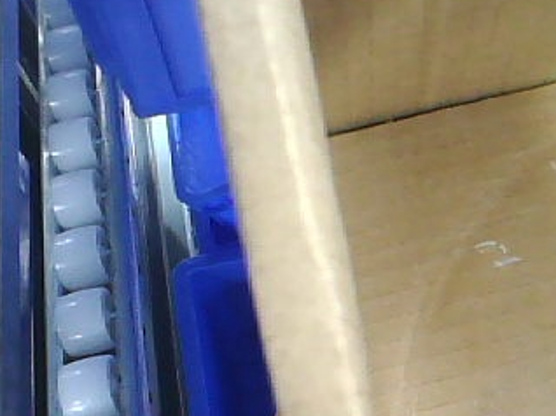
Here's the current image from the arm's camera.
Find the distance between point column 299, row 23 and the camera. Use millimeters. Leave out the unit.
92
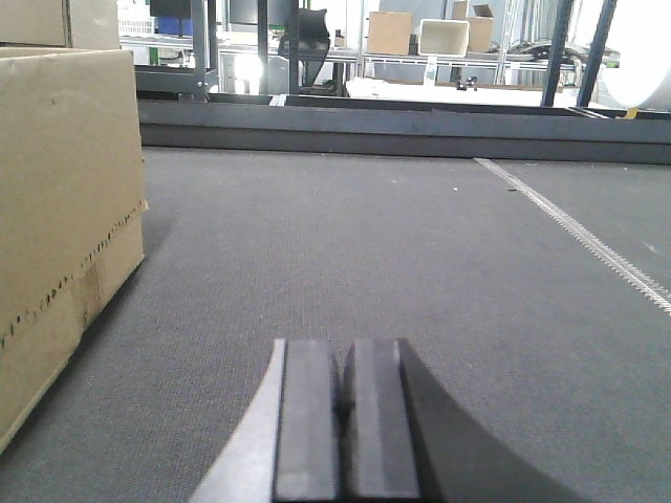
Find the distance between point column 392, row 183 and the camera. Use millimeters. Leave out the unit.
804
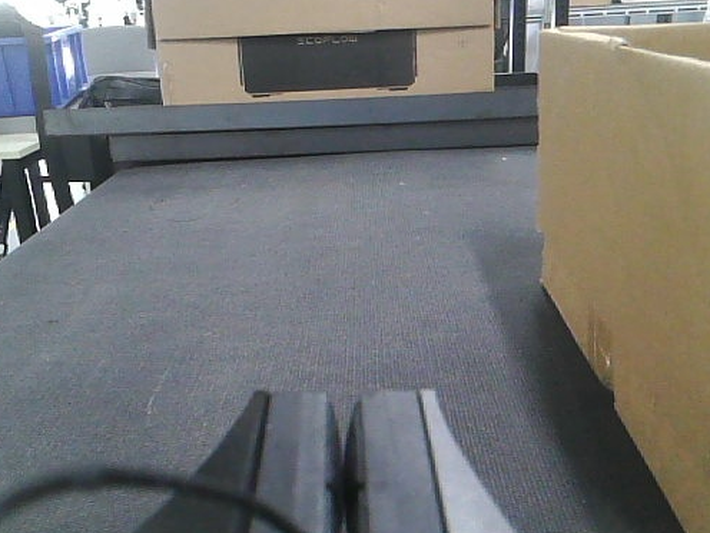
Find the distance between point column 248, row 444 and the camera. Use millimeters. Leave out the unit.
92
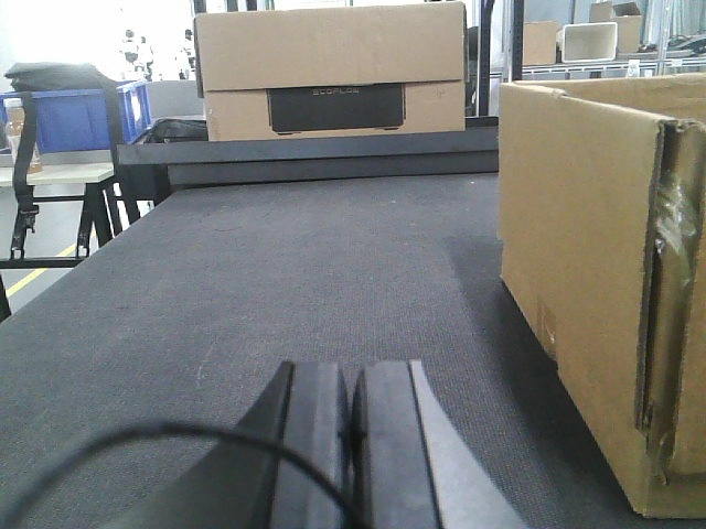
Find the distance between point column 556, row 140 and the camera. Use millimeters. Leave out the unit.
343
